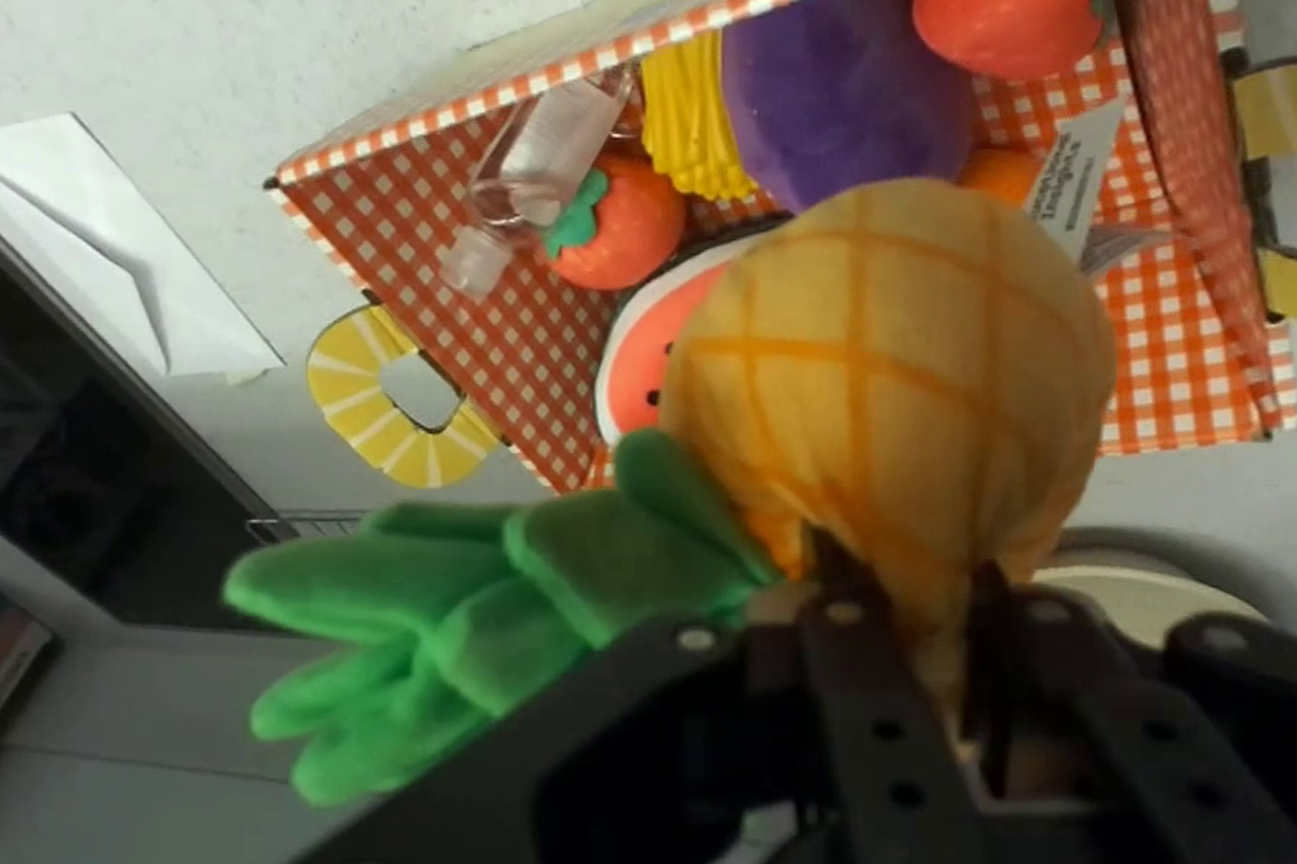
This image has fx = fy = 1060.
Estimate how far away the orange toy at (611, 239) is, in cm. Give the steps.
Real size ~ 5.0 cm
Endpoints: (580, 286), (657, 173)
Size in the image = sqrt((657 - 580)**2 + (286 - 173)**2) = 137 px
Depth = focal length * real size / size in the image = 1060 * 5.0 / 137 = 38.7 cm
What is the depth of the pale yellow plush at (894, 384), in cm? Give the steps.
Real size ~ 6.2 cm
Endpoints: (741, 258), (1061, 522)
Size in the image = sqrt((1061 - 741)**2 + (522 - 258)**2) = 415 px
Depth = focal length * real size / size in the image = 1060 * 6.2 / 415 = 15.8 cm
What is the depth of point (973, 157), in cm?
34.5
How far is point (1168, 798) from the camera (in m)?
0.088
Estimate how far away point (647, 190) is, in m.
0.372
